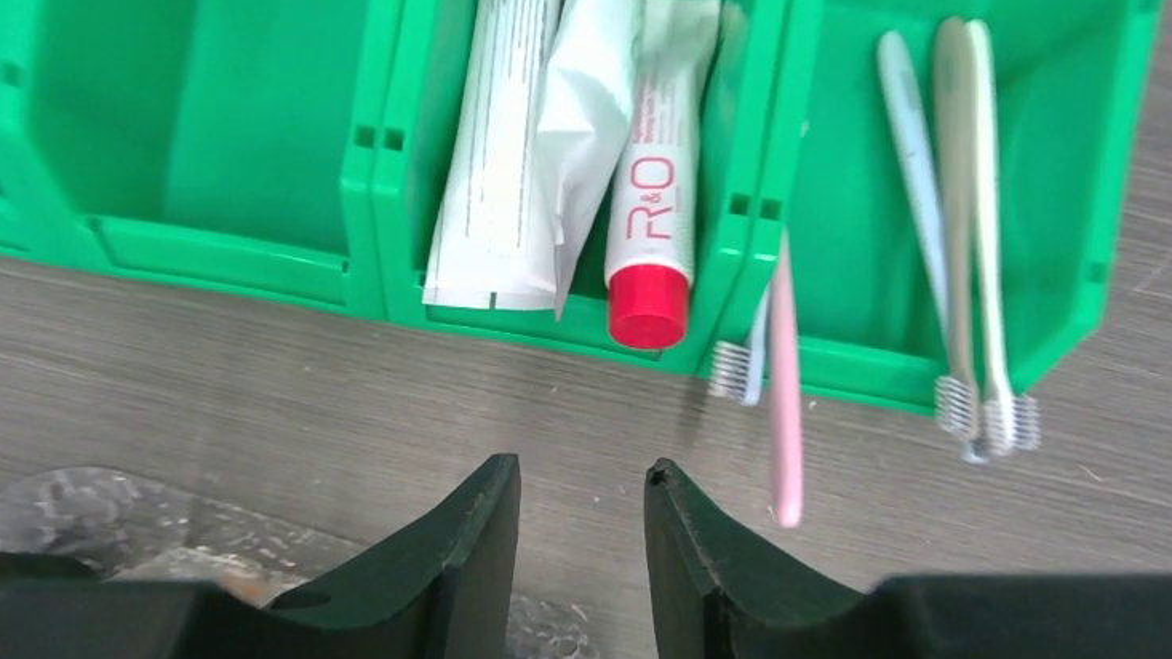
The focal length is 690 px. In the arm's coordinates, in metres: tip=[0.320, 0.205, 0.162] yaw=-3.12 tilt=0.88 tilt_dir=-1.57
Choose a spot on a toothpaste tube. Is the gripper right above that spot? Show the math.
Toothpaste tube: pixel (648, 253)
Going straight down, the gripper lands at: (575, 434)
Error right in the image ≈ 0.024 m
Error up in the image ≈ 0.064 m
Image right, in the arm's axes = (cos(yaw), sin(yaw)) = (cos(-3.12), sin(-3.12)) = (-1.000, -0.022)
Image up, in the arm's axes = (-sin(yaw), cos(yaw)) = (0.022, -1.000)
Move = error right × image right + error up × image up = 0.024 × (-1.000, -0.022) + 0.064 × (0.022, -1.000) = (-0.023, -0.065) m
Goal = tip + move = (0.320, 0.205) + (-0.023, -0.065) = (0.297, 0.140) m
Length of the move = √((-0.023)² + (-0.065)²) = 0.069 m
Lined up (within 0.02 m)? 0.069 ≥ 0.02, so no
